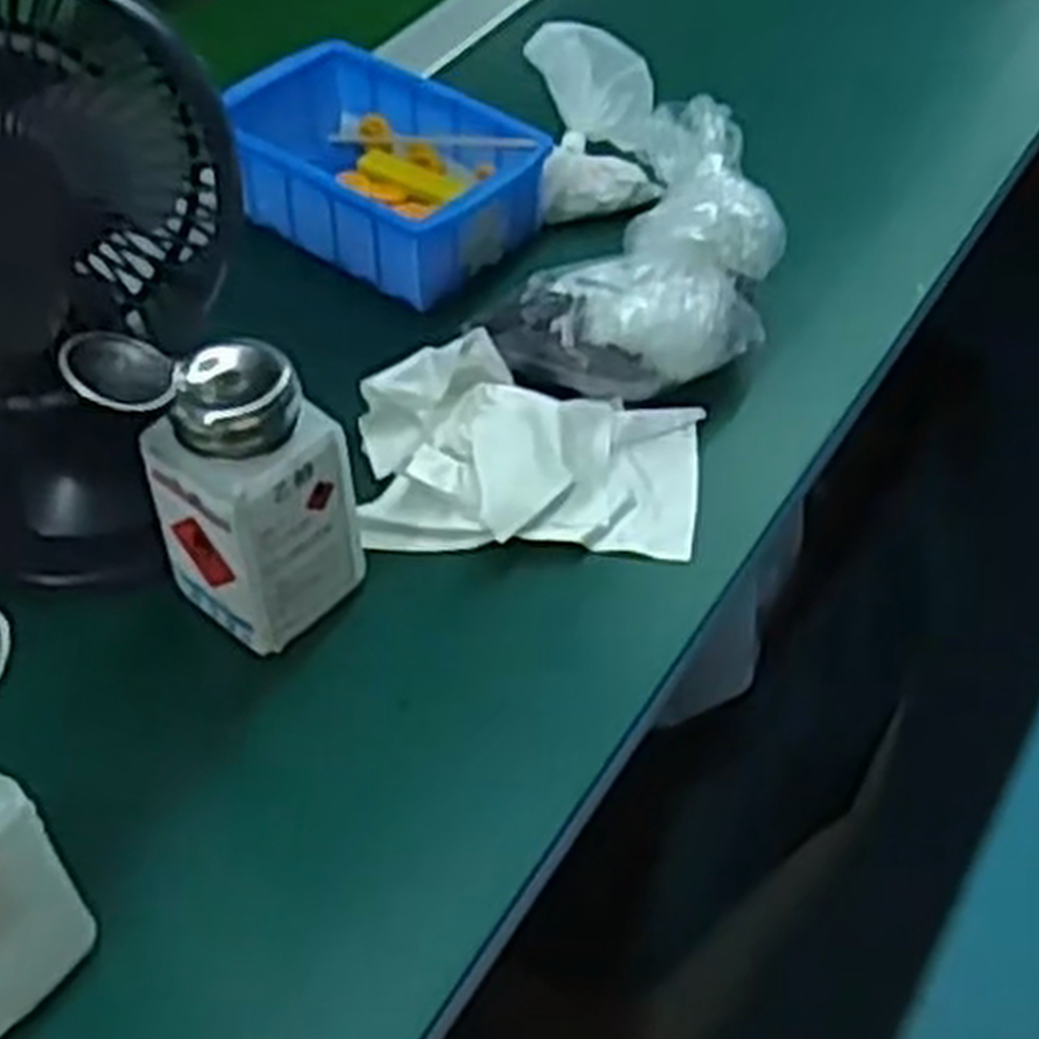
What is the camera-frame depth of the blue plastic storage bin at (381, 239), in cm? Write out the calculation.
Edge pixels: (227, 90), (534, 234)
True size across the view ≈ 15.5 cm
Size in pixels = √((534 − 227)² + (234 − 90)²) = 339 px
Focal length ≈ 1390 px
Depth = focal length × true size ÷ size in pixels = 1390 × 15.5 ÷ 339 = 63.6 cm
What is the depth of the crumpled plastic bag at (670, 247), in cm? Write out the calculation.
Edge pixels: (598, 26), (598, 398)
True size across the view ≈ 16.5 cm
Size in pixels = 398 − 26 = 372 px
Depth = focal length × true size ÷ size in pixels = 1390 × 16.5 ÷ 372 = 61.7 cm
